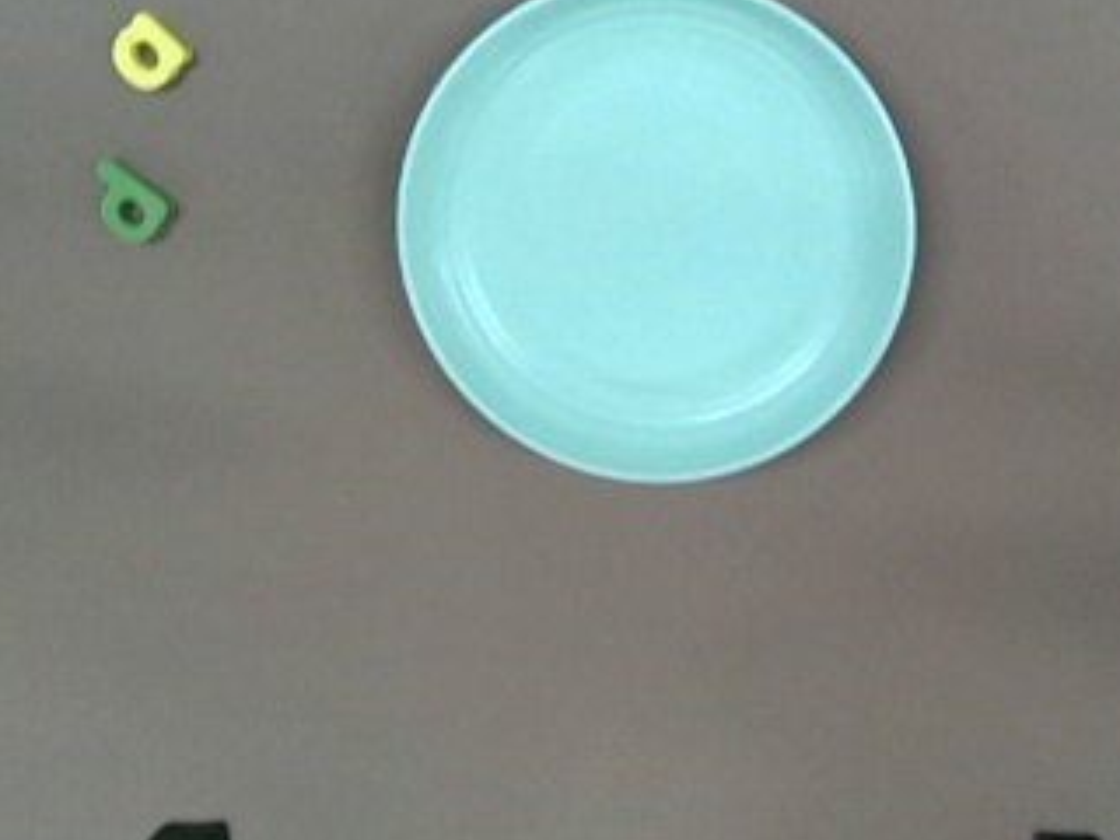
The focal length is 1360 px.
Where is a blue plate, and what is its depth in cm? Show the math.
Location: (659, 232)
Edges: (400, 227), (915, 227)
Apparent span = 915 - 400 = 515 px
Physical span ~ 19.9 cm
Depth = focal length * physical span / apparent span = 1360 * 19.9 / 515 = 52.6 cm
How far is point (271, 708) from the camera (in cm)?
61.3
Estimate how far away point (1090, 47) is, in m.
0.523
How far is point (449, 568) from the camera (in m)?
0.591
